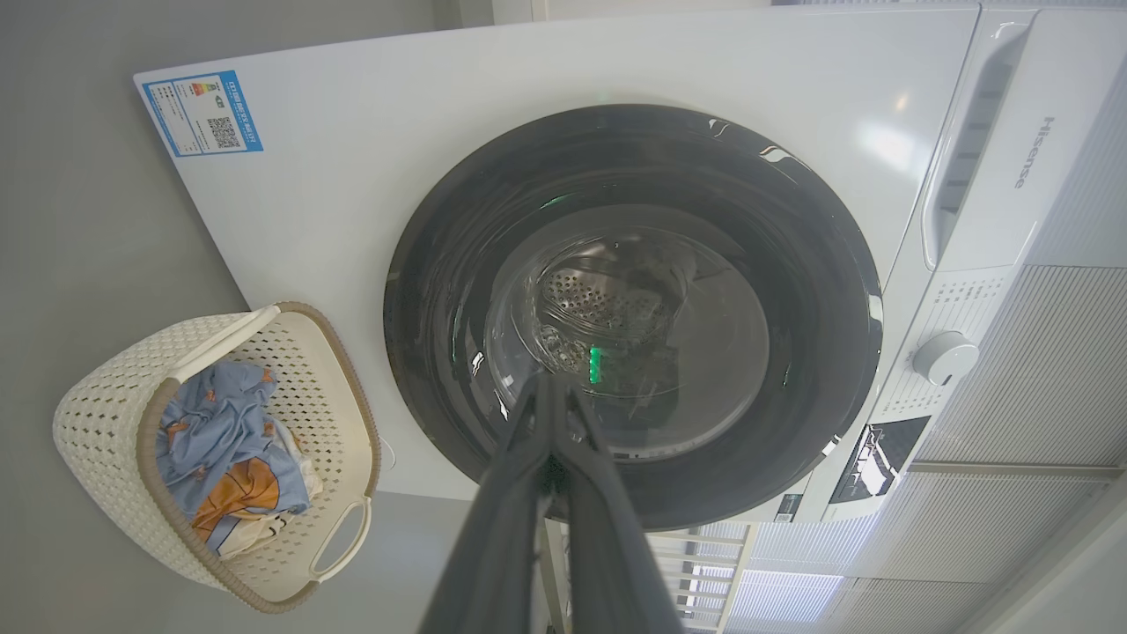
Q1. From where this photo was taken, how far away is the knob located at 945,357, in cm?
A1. About 39.2 cm

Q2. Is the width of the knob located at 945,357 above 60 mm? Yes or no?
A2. No

